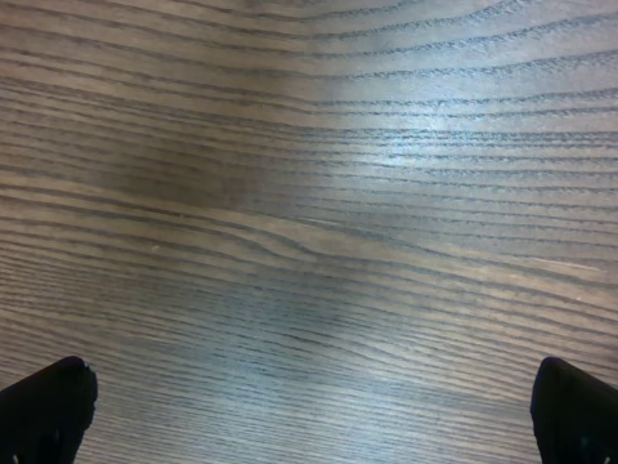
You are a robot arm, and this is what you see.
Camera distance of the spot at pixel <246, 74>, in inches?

6.8 inches.

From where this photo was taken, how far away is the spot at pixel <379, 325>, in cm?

19.8 centimetres.

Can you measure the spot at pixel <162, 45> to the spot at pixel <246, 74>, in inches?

1.4 inches.

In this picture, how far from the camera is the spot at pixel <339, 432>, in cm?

21.3 centimetres.

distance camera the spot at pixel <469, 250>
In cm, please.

18.7 centimetres.

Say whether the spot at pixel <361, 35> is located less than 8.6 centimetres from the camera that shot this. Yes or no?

No.

